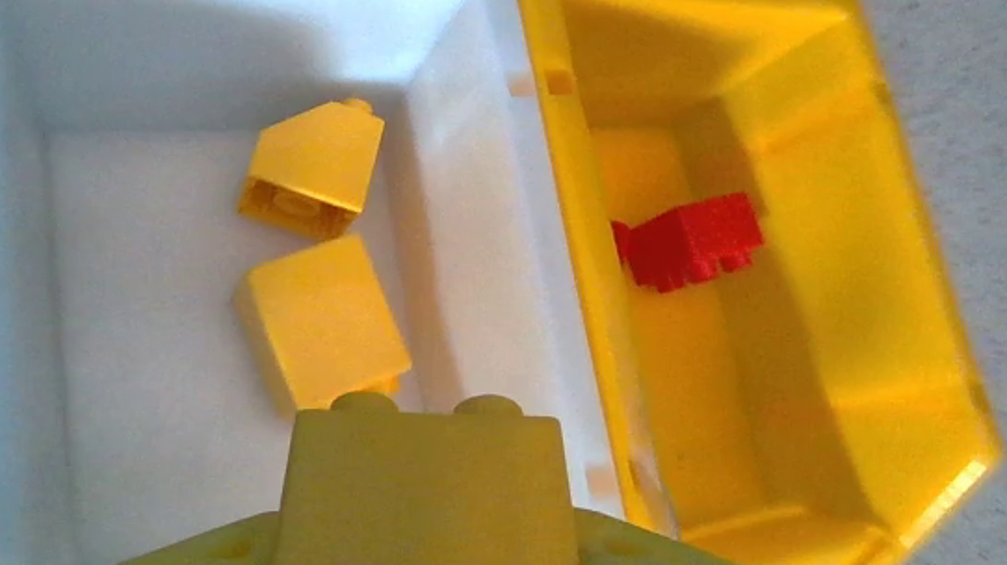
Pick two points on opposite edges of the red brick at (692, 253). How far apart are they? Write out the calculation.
Physical size ≈ 2.7 cm
Edge pixels: (680, 205), (700, 282)
Size in pixels = sqrt((700 - 680)^2 + (282 - 205)^2) = 80 px
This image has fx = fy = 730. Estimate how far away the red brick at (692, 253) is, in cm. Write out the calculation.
Depth = focal length * physical size / size in pixels = 730 * 2.7 / 80 = 24.6 cm
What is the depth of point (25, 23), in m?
0.146
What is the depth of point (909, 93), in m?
0.338
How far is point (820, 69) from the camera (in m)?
0.219
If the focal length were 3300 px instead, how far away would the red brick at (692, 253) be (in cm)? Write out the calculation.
Depth = focal length * physical size / size in pixels = 3300 * 2.7 / 80 = 111.4 cm
